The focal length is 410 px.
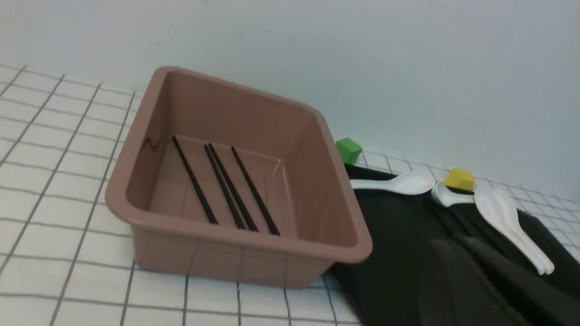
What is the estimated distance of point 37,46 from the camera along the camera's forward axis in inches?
22.05

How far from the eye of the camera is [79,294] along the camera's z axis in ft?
1.079

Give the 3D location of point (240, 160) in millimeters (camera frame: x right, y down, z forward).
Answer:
(-71, -11, 568)

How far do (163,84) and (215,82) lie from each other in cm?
7.3

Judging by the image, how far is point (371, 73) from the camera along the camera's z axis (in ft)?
2.151

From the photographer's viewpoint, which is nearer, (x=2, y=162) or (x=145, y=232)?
(x=145, y=232)

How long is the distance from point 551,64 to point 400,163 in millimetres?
297

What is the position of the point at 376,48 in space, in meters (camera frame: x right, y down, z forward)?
(0.130, -0.184, 0.630)

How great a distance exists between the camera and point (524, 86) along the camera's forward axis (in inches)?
28.10

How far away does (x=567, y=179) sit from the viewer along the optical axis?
0.883m

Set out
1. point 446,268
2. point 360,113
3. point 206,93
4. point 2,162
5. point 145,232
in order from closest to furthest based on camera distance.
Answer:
point 446,268, point 145,232, point 2,162, point 206,93, point 360,113

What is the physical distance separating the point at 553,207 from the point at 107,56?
0.885 m

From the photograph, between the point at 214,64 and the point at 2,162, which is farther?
the point at 214,64

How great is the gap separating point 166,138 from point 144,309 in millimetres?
247

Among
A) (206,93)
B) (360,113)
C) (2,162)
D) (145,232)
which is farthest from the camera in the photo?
(360,113)

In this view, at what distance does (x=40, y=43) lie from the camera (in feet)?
1.832

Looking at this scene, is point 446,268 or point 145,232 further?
point 145,232

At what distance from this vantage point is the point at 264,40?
0.598 meters

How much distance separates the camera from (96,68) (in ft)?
1.938

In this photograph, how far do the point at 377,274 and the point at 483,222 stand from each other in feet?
0.920

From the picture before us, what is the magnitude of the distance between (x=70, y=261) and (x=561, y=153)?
880 mm

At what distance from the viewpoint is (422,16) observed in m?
0.610

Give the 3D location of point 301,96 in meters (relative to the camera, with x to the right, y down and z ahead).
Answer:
(0.015, -0.117, 0.663)
